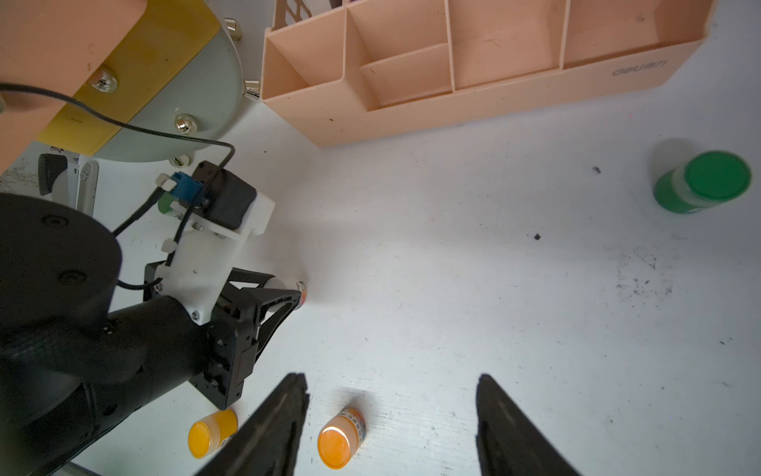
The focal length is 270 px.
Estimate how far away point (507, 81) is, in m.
0.215
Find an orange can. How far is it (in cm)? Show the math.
Location: (340, 440)
Edge pixels: (327, 423), (357, 450)
Size in pixels = sqrt((357 - 327)**2 + (450 - 423)**2) = 40 px
Actual size ~ 3.3 cm
Depth = focal length * actual size / size in pixels = 270 * 3.3 / 40 = 22.3 cm
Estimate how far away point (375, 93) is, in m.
0.263
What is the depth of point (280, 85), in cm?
25.5
